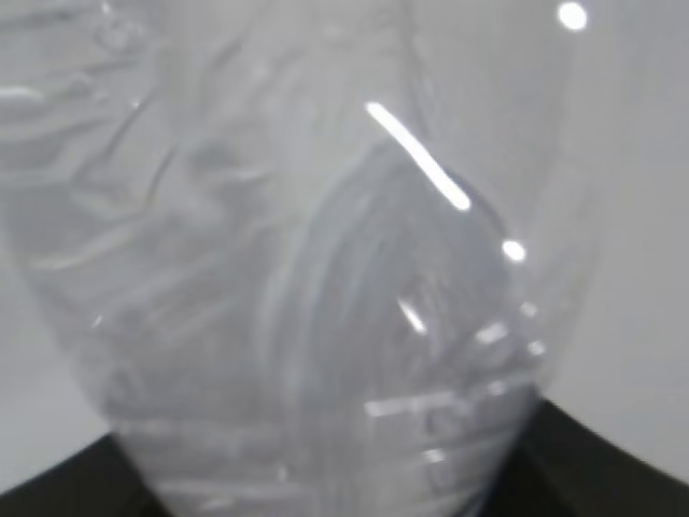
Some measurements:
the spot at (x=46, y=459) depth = 0.30 meters
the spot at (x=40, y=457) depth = 0.30 meters
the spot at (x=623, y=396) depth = 0.28 meters
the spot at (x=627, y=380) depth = 0.28 meters
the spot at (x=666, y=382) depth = 0.28 meters
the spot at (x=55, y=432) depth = 0.30 meters
